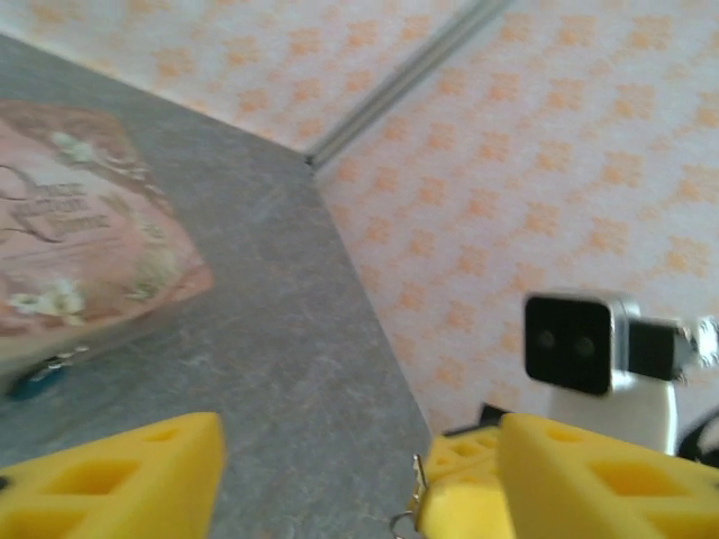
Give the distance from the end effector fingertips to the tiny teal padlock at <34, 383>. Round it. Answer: 0.27 meters
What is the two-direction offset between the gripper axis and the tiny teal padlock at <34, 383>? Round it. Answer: 0.20 meters to the left; 0.11 meters down
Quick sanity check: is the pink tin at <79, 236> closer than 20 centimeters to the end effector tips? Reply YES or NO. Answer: NO
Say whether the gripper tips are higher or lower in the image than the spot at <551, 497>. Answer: higher
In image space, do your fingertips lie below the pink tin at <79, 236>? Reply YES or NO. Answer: YES
